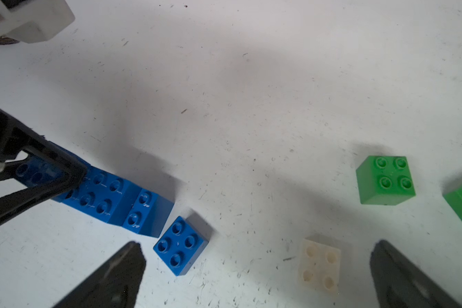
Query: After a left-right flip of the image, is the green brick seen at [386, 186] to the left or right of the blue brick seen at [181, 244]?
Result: left
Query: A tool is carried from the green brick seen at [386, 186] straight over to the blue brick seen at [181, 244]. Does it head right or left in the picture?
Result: left
